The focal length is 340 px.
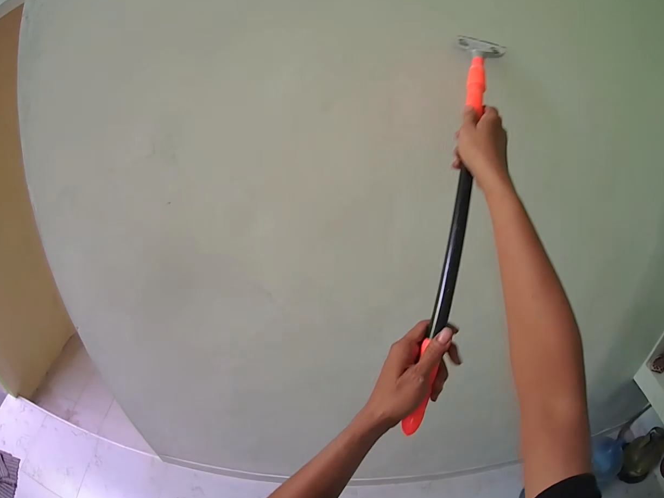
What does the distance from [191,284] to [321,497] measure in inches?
22.85

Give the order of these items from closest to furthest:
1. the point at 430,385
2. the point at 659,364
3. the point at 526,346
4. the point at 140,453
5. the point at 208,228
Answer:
the point at 526,346
the point at 430,385
the point at 208,228
the point at 659,364
the point at 140,453

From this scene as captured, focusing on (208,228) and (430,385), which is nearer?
(430,385)

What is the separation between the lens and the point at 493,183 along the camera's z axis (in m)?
0.353

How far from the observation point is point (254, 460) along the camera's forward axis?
1.249 metres

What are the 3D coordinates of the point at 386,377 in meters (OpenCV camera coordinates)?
(0.060, 0.147, 0.358)

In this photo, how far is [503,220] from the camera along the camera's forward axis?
34.0cm

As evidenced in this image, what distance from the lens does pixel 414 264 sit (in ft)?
2.394

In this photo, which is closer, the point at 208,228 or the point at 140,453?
the point at 208,228

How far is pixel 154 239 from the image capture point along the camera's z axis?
0.693 m

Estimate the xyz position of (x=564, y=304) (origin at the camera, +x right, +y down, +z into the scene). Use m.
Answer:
(0.239, 0.061, 0.283)

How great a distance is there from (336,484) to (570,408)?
262 mm

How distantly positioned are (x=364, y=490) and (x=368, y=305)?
1.169m

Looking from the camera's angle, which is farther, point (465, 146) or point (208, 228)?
point (208, 228)

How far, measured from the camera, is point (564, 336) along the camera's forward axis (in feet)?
0.876

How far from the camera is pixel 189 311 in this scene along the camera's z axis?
78.9 cm

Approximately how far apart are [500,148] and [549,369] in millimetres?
274

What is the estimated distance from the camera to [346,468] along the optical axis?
12.53 inches

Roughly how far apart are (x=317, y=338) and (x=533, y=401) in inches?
24.58

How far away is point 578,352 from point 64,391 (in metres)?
2.821

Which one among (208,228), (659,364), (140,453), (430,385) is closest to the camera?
(430,385)

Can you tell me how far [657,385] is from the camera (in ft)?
2.812

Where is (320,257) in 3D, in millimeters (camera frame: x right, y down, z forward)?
(-24, 18, 710)
